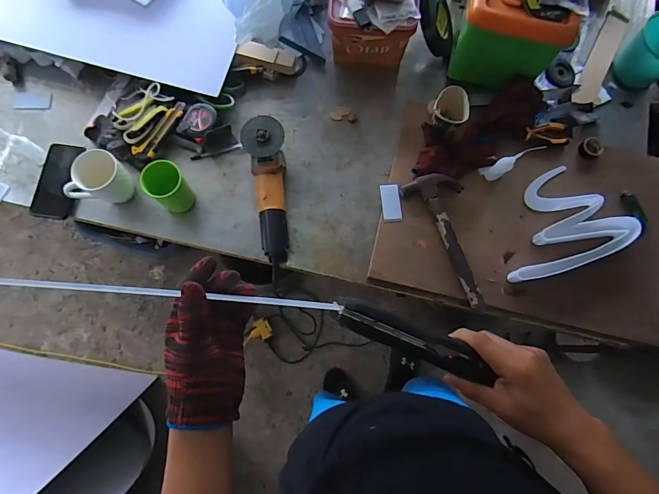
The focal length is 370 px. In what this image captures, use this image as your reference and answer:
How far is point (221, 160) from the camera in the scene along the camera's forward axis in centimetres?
83.3

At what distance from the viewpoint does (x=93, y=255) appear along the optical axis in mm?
1478

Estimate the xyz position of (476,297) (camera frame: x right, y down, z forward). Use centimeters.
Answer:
(28.4, 9.8, 72.2)

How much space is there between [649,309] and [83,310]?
5.744 ft

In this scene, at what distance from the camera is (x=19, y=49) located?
859 millimetres

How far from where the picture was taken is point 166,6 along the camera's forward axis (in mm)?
896

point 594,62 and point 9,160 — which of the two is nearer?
point 9,160

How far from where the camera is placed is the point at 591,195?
2.601ft

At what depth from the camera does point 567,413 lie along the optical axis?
1.213 ft

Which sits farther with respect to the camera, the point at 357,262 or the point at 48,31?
the point at 48,31

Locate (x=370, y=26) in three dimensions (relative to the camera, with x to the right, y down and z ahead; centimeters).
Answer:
(8.1, -44.1, 76.3)

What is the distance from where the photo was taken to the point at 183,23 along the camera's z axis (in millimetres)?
923

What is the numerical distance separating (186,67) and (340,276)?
0.669 meters

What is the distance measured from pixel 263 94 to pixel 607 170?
78.2 cm

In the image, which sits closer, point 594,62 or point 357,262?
point 357,262

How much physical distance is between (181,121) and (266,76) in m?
0.222

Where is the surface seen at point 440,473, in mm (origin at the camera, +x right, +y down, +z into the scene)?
(104, 214, 344)

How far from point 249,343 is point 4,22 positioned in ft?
3.641

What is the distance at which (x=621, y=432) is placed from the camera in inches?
51.08

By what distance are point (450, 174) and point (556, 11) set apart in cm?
33.5

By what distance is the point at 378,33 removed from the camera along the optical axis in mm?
777
